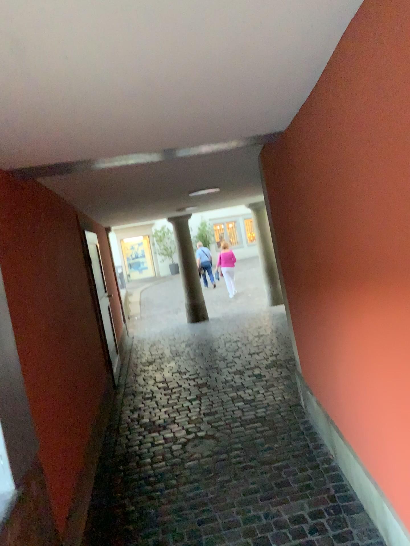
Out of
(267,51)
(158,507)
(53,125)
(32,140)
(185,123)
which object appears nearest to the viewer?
(267,51)

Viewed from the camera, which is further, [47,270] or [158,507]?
[47,270]

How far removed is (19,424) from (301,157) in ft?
5.78

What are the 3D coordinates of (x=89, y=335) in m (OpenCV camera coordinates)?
(-1.08, 0.64, 4.28)

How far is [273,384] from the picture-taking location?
427 centimetres

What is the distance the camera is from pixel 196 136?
95.4 inches

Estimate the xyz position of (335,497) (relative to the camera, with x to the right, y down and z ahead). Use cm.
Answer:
(68, 120, 237)

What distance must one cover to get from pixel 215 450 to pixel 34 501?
150cm

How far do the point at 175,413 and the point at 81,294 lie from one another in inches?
54.7

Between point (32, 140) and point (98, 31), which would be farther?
point (32, 140)

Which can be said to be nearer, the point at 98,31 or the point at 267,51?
the point at 98,31

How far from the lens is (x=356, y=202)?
5.09ft

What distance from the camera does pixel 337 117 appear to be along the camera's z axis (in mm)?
1563

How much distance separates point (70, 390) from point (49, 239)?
3.38 ft

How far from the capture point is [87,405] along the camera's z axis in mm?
3605

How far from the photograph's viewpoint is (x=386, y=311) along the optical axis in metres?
1.49

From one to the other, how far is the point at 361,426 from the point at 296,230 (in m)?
1.13

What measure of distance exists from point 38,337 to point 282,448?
171 cm

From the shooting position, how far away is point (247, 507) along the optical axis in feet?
7.87

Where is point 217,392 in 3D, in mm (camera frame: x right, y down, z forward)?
(130, 1182, 4289)

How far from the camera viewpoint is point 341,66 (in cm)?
140

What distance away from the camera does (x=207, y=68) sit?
143 centimetres

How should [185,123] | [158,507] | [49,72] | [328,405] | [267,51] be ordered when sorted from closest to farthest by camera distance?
1. [49,72]
2. [267,51]
3. [185,123]
4. [158,507]
5. [328,405]
